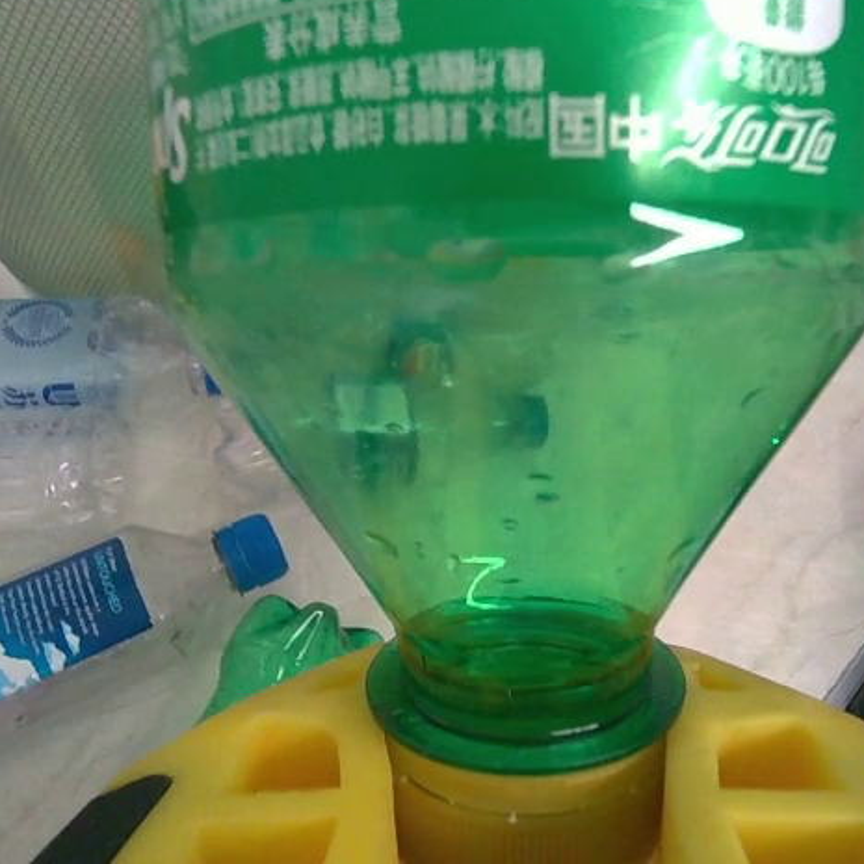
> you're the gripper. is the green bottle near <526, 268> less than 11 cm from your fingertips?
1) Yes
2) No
1
